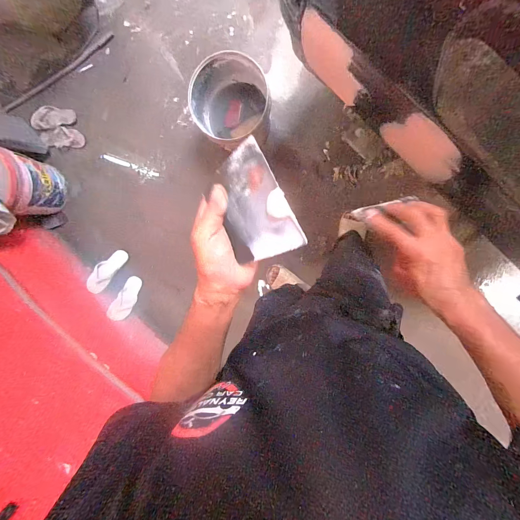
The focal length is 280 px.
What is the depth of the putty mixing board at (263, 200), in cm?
30.5
